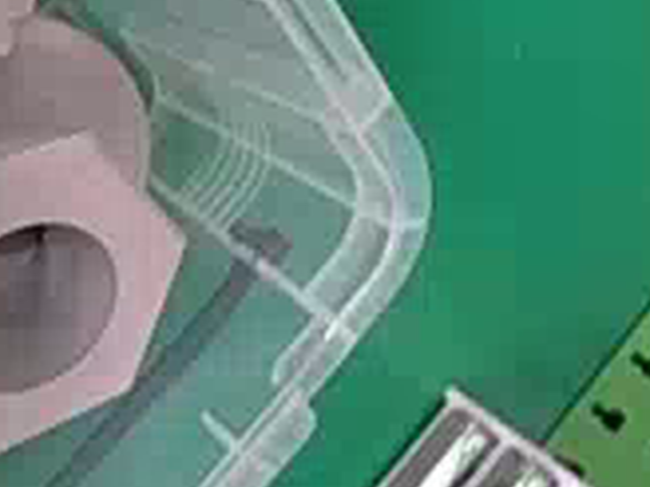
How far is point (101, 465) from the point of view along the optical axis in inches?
10.22

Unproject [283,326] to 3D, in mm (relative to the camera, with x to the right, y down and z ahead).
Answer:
(-13, 24, 253)

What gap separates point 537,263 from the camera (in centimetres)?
57.9

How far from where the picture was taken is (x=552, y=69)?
503mm

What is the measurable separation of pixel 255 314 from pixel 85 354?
52 millimetres

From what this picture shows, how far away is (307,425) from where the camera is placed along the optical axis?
0.864ft

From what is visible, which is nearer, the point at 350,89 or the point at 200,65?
the point at 350,89

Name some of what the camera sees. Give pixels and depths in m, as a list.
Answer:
- gray hex nut (9, 188): 0.199 m

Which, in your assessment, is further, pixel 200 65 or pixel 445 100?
pixel 445 100

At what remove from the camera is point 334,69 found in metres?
0.20

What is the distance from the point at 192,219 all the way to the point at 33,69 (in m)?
0.08

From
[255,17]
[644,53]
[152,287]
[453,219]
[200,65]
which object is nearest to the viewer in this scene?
[255,17]

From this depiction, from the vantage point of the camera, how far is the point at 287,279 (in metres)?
0.26

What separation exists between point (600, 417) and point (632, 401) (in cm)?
2.7

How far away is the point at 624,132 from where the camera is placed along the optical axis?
58.0 centimetres

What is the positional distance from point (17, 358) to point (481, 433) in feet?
1.17

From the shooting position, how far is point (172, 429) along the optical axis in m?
0.25

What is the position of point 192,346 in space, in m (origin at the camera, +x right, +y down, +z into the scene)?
(-0.042, 0.032, 0.267)
